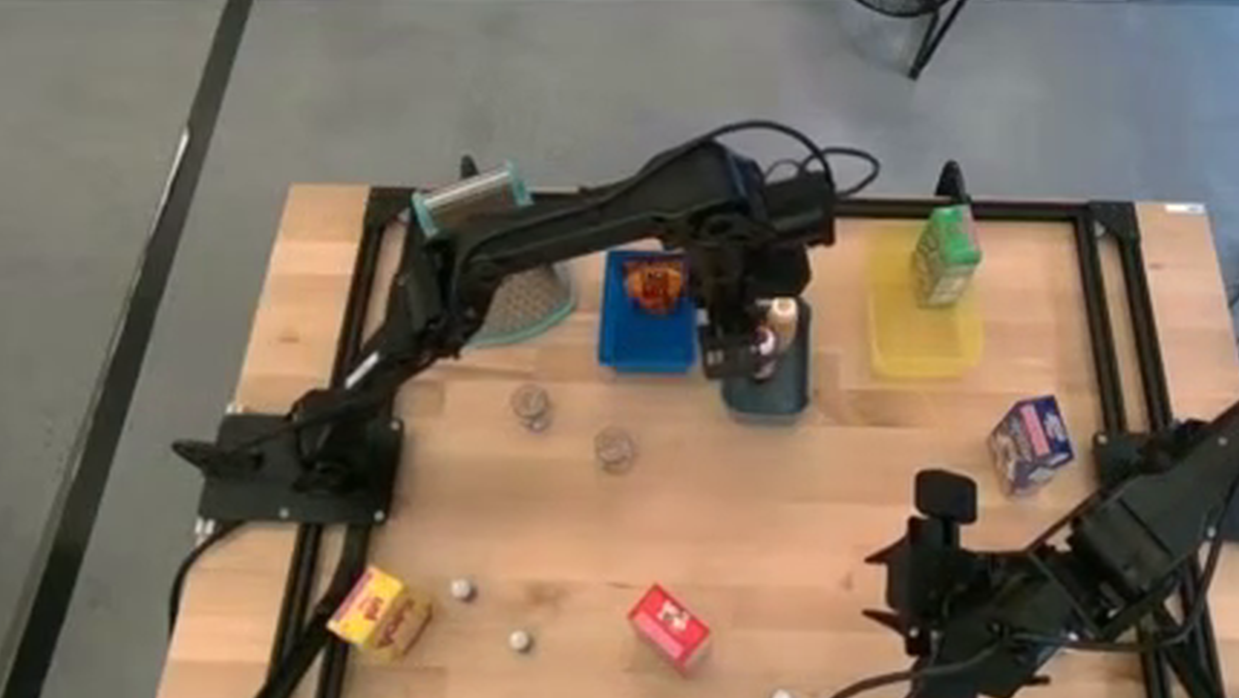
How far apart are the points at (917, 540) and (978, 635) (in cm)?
15.1
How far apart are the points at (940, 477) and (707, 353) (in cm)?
23.7
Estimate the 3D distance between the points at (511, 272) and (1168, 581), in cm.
52.7
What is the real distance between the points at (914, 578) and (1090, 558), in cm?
12.6
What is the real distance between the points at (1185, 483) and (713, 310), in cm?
43.1
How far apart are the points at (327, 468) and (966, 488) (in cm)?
62.4
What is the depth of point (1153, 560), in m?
0.605
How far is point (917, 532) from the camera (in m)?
0.764
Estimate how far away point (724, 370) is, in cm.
84.2
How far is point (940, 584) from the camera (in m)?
0.691
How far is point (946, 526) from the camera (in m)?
0.764
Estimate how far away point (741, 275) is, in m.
0.826
